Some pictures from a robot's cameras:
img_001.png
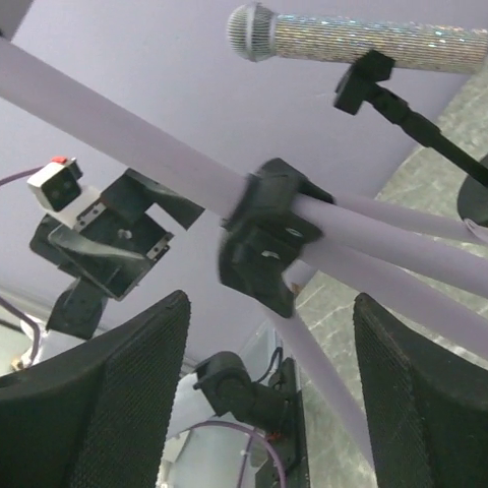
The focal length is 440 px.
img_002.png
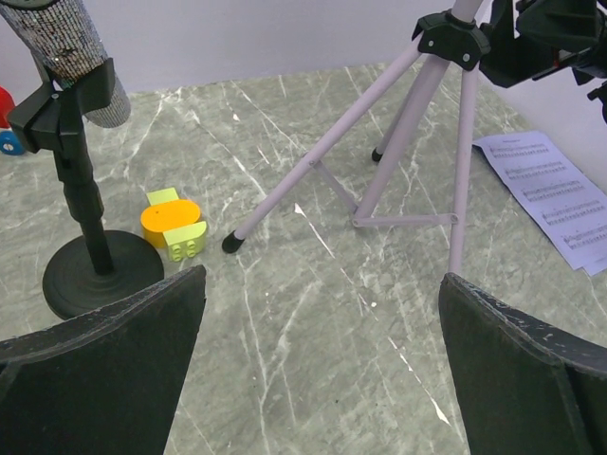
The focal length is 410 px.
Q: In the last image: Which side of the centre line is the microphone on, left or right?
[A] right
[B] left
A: B
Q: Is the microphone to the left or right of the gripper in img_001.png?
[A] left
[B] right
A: B
